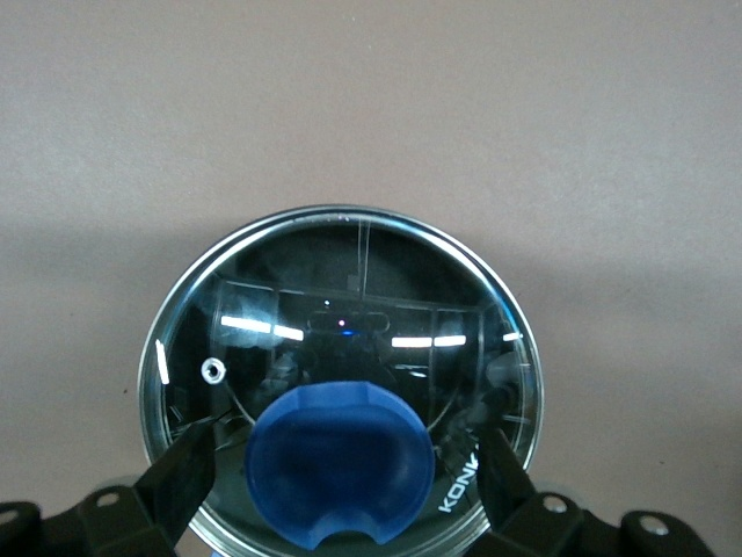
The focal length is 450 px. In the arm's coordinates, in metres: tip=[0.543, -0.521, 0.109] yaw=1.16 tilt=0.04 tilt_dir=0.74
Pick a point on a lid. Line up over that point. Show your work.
Lid: pixel (354, 312)
Going straight down, the gripper lands at: (346, 453)
Offset right in the picture ≈ 0.005 m
Offset up in the picture ≈ 0.047 m
Picture right, in the arm's axes = (cos(yaw), sin(yaw)) = (cos(1.16), sin(1.16)) = (0.399, 0.917)
Picture up, in the arm's axes = (-sin(yaw), cos(yaw)) = (-0.917, 0.399)
Move = offset right × picture right + offset up × picture up = 0.005 × (0.399, 0.917) + 0.047 × (-0.917, 0.399) = (-0.041, 0.023) m
Goal = tip + move = (0.543, -0.521) + (-0.041, 0.023) = (0.502, -0.498) m
Length of the move = √((-0.041)² + 0.023²) = 0.047 m
Lined up already (within 0.02 m)? 0.047 ≥ 0.02, so no
